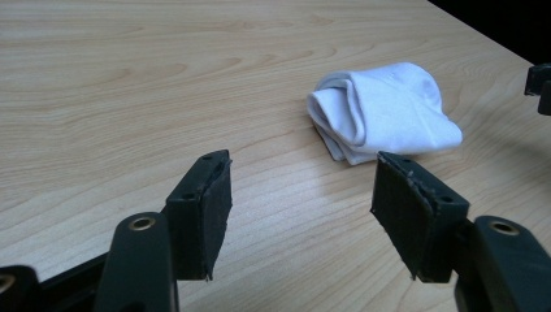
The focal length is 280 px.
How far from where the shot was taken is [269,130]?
204mm

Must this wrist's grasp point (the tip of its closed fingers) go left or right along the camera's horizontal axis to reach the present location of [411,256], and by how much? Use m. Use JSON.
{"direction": "right", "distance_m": 0.027}

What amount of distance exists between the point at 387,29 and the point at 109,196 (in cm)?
39.7

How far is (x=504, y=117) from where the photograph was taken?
11.76 inches

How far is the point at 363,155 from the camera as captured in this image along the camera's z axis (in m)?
0.18

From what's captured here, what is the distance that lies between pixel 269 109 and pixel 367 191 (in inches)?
3.69

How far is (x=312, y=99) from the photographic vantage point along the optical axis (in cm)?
19.9

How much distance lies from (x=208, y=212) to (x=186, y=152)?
4.33 inches

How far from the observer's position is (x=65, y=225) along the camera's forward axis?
131 millimetres

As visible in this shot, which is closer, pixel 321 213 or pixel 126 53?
pixel 321 213

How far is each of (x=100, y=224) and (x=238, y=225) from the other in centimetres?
6.7

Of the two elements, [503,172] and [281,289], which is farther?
[503,172]

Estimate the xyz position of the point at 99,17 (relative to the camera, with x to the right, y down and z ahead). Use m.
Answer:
(-0.156, -0.123, 0.247)

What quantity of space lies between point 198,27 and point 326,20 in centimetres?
17.2

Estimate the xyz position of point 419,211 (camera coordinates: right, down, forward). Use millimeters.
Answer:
(37, 14, 73)

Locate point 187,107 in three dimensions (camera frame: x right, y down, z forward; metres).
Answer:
(-0.063, -0.035, 0.200)

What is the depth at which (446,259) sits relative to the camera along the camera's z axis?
0.231ft

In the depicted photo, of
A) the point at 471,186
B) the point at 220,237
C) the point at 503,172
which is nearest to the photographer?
the point at 220,237

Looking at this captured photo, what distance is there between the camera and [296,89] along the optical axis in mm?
246

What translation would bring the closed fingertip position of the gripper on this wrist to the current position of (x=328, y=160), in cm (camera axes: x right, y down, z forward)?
(2.7, -0.5, 8.4)

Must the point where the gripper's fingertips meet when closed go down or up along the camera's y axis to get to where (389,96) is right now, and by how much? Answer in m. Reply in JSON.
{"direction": "up", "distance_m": 0.047}

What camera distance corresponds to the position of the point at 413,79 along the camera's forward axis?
20.9cm

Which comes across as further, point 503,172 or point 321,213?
point 503,172

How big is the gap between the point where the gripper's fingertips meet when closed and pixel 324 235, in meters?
0.06

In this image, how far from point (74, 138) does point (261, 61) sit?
16.2 centimetres

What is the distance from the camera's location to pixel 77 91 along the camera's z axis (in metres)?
0.19

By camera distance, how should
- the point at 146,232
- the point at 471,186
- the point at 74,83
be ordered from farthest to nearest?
the point at 471,186 → the point at 74,83 → the point at 146,232
